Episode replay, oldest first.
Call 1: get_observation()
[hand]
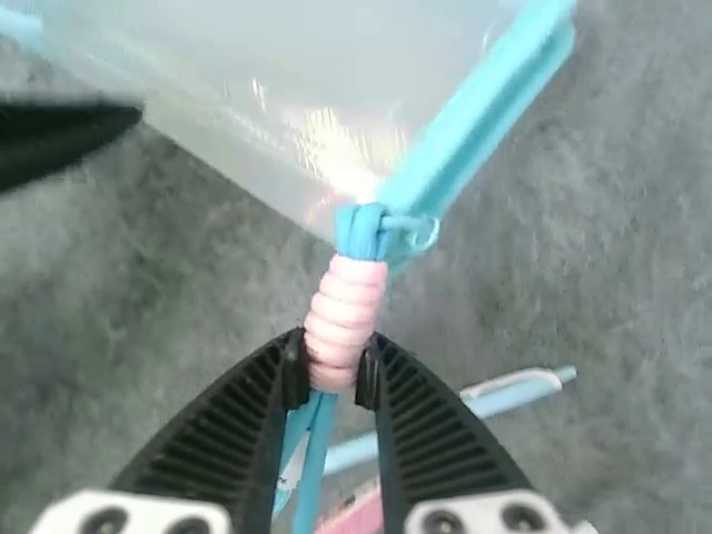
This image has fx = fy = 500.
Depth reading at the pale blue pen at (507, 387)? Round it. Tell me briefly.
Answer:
25 cm, roughly.
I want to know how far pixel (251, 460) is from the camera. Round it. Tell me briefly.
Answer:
Roughly 9 cm from the viewpoint.
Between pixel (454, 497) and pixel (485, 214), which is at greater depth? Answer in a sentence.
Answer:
Pixel (485, 214) is more distant.
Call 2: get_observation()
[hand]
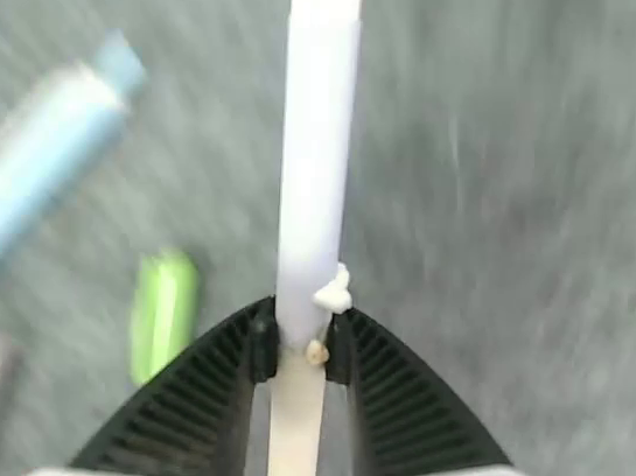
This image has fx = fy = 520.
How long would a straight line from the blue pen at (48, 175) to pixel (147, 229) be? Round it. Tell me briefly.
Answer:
Close to 3 cm.
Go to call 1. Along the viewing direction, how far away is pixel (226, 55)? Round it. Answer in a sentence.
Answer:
Its depth is about 24 cm.
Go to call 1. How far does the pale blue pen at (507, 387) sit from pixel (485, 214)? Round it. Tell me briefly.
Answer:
About 9 cm.
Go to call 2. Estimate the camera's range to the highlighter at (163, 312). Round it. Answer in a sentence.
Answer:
It's roughly 16 cm from the lens.
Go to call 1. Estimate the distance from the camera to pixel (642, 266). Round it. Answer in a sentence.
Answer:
The camera is 26 cm from pixel (642, 266).
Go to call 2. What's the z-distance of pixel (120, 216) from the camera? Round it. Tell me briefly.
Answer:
16 cm, roughly.
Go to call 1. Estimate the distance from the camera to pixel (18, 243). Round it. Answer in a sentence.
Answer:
The depth is 23 cm.
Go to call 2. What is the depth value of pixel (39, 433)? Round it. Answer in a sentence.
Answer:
I'd say 18 cm.
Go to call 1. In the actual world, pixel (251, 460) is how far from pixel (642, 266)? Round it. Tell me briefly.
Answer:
Around 23 cm.
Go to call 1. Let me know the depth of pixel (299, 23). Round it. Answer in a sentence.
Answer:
Its depth is about 24 cm.
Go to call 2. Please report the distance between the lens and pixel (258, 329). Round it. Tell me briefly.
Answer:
Close to 12 cm.
